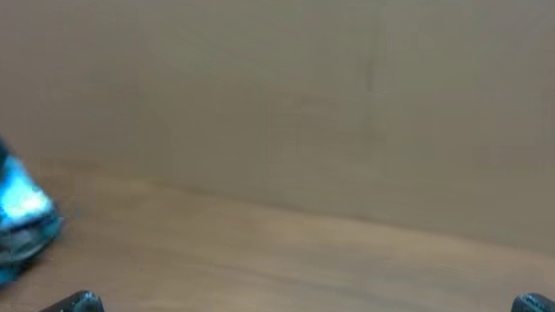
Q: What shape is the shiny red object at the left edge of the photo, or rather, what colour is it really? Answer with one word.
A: Blue
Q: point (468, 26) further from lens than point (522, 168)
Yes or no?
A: no
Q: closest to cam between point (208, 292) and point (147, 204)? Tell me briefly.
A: Point (208, 292), by the look of it.
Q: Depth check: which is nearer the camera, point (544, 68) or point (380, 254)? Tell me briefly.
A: Closer: point (544, 68)
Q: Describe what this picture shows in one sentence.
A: A blurry view of a brown surface in front of a plain greyish-beige upright surface, with a shiny blue and dark object at the left edge and dark gripper tips at the bottom.
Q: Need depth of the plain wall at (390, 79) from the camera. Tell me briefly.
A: Approximately 61.0 centimeters.
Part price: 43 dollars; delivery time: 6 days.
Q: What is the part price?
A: 43 dollars
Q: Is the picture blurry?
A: Yes, it is blurry.
